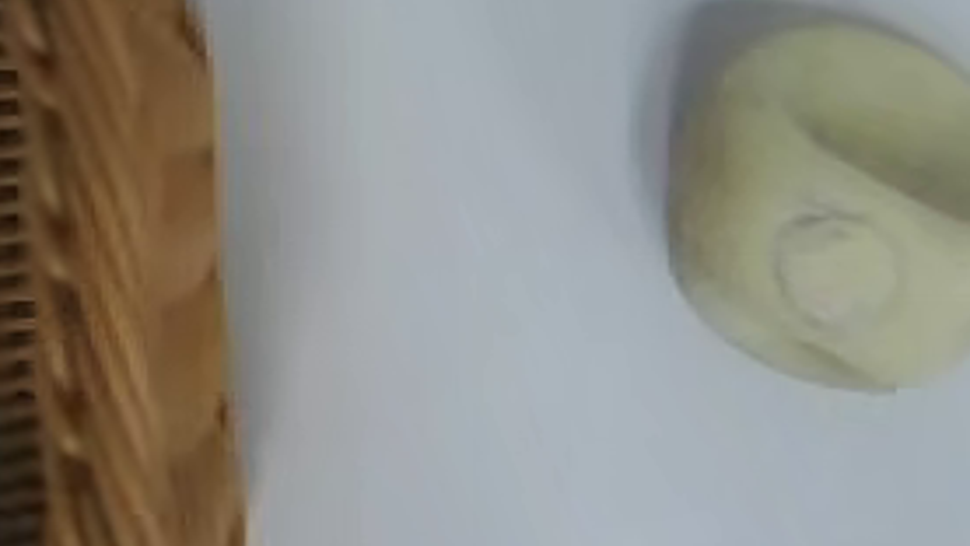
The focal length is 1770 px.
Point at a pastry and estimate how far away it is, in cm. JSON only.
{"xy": [859, 204], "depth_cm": 26.9}
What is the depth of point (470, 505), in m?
0.33
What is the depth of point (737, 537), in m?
0.32
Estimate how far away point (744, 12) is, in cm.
30.7
